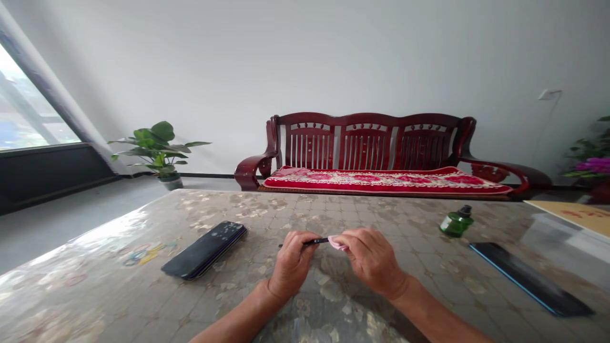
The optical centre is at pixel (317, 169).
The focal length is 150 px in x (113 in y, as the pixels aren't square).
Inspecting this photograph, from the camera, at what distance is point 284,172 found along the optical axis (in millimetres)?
1239

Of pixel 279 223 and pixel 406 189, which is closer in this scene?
pixel 279 223

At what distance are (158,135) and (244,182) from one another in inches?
47.47

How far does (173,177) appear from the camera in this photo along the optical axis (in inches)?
62.99

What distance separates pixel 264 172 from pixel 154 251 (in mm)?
873

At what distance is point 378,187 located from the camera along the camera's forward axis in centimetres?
95.9

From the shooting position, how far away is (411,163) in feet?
4.512

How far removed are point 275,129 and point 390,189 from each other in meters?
1.094

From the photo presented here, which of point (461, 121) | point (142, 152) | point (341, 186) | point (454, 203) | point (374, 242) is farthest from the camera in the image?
point (142, 152)

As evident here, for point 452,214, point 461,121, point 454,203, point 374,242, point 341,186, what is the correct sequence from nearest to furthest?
point 374,242 → point 452,214 → point 454,203 → point 341,186 → point 461,121

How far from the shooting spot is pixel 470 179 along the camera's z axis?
1.153 m

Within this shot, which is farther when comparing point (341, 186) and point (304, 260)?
point (341, 186)

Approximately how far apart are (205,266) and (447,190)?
1.250 metres

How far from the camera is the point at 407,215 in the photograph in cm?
52.8

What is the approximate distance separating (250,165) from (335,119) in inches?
34.67

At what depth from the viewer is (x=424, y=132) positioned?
1306 mm

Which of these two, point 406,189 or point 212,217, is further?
point 406,189

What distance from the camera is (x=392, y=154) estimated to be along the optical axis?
1377 mm

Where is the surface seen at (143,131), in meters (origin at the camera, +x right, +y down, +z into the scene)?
(-1.575, -0.457, 1.362)

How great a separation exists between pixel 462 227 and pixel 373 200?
0.873ft

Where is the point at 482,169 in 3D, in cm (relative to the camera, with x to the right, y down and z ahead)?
(125.9, 0.2, 113.8)

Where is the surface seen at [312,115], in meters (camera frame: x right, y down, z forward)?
(-0.036, -0.636, 1.330)

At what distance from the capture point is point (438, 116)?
127.2 centimetres
